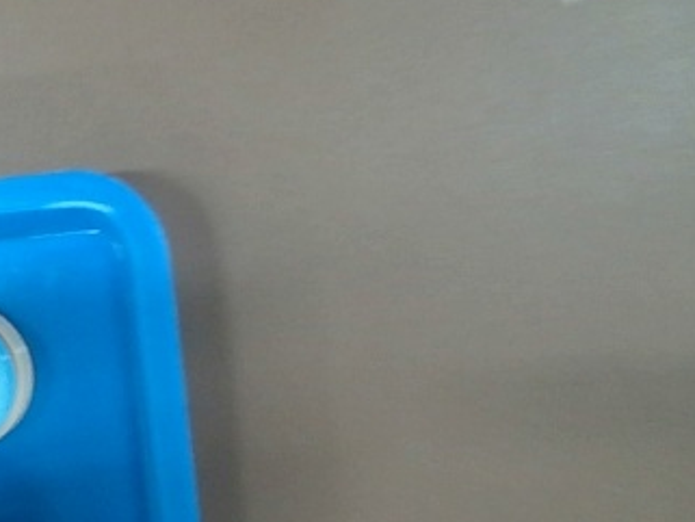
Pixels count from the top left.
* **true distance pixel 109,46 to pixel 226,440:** 6.9 inches.
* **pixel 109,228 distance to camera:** 13.1 inches.
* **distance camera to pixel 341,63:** 13.8 inches.
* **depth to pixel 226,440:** 14.1 inches.
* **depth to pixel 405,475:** 14.3 inches.
